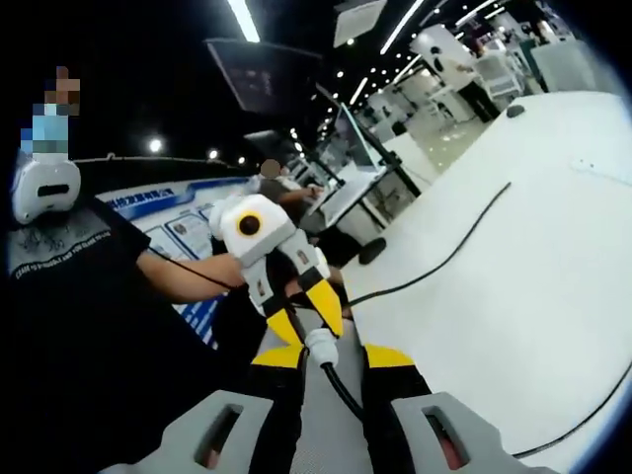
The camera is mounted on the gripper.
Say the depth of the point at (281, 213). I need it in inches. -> 8.6 inches
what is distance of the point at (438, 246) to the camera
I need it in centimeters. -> 39.9 centimeters
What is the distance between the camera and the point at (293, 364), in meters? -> 0.081 meters
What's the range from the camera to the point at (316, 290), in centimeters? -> 17.3 centimeters
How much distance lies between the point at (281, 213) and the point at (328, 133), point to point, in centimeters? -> 557.0 centimeters
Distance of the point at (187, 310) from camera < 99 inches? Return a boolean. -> true
